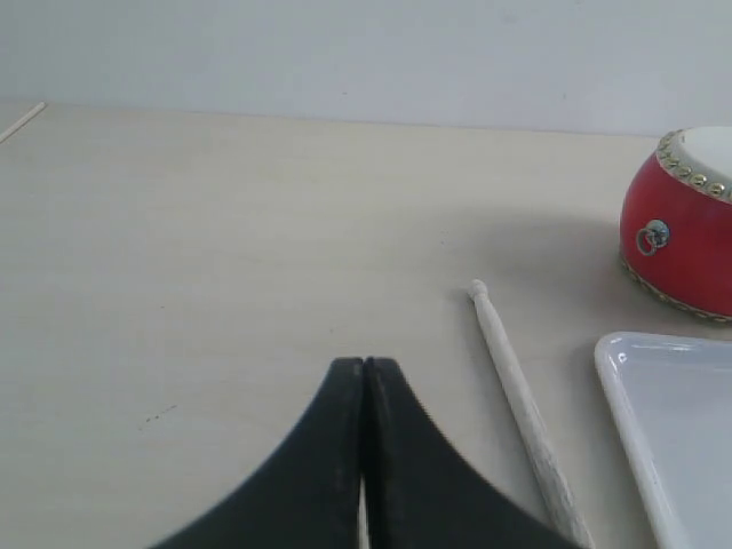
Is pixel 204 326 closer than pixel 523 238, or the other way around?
pixel 204 326

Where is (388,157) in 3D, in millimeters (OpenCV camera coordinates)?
(27, -101, 621)

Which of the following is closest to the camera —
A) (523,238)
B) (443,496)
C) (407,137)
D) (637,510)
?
(443,496)

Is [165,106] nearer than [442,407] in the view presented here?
No

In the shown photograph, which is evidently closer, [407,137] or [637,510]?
[637,510]

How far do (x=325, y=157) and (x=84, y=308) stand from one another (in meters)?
0.302

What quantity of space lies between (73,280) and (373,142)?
0.356m

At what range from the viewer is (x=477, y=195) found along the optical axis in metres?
0.561

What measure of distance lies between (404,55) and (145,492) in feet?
1.744

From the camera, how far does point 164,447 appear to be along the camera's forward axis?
306mm

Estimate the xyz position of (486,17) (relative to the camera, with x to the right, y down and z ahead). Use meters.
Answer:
(0.137, -0.257, 0.632)

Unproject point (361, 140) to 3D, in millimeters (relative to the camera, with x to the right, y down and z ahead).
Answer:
(-2, -126, 655)

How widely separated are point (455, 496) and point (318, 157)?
0.560m

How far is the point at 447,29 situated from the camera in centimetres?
64.0

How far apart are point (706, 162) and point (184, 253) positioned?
0.388m

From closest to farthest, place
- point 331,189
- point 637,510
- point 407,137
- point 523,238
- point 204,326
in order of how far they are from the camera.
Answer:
point 637,510 < point 204,326 < point 523,238 < point 331,189 < point 407,137

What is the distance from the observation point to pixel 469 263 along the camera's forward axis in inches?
18.15

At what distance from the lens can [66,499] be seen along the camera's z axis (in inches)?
11.05

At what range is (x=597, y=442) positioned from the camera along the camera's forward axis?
0.323 metres

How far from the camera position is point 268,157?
60.4 cm

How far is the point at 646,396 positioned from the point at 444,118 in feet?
1.438

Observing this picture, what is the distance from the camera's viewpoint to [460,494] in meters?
0.070

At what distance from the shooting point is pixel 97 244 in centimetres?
45.4
